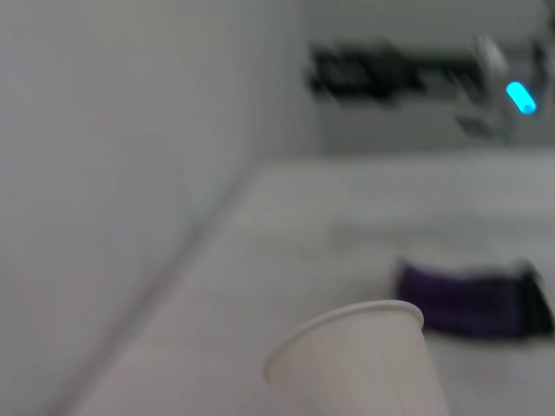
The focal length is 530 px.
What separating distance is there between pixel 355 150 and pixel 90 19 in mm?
955

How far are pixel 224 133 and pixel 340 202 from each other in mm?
215

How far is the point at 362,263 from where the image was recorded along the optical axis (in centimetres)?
61.1

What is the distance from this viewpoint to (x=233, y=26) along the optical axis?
876mm

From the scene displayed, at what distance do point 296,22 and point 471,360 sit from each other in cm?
96.7

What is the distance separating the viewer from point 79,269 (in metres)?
0.505

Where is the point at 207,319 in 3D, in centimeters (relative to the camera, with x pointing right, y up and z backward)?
(-6.8, -11.7, -56.4)

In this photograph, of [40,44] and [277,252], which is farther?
[277,252]

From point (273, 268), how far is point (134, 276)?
0.161 m

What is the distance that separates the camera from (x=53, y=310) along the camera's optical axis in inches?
18.59

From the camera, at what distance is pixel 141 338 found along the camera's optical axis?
0.557 m

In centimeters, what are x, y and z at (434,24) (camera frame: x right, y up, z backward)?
(36.4, 41.5, -119.0)

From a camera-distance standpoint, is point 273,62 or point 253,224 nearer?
point 253,224

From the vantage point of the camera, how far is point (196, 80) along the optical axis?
743mm

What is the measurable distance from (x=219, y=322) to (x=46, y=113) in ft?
0.866

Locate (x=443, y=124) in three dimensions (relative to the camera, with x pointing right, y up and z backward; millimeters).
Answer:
(422, 212, -1307)

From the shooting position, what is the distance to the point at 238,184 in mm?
884

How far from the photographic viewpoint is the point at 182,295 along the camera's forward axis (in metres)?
0.618

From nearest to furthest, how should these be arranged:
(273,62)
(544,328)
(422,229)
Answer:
(544,328) < (422,229) < (273,62)

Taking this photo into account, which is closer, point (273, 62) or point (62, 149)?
point (62, 149)

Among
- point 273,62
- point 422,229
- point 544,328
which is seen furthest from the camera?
point 273,62

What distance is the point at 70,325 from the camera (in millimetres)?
493

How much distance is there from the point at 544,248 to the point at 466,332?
18.1 cm
